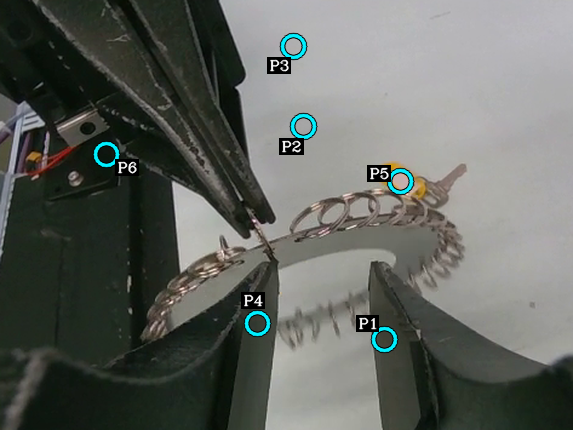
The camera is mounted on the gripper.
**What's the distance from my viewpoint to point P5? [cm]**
about 39.0 centimetres

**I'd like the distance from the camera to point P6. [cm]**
about 47.4 centimetres

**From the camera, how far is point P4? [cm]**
about 10.8 centimetres

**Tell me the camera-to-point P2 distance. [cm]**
about 45.4 centimetres

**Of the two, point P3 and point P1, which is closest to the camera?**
point P1

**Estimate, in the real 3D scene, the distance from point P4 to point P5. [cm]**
about 30.4 centimetres

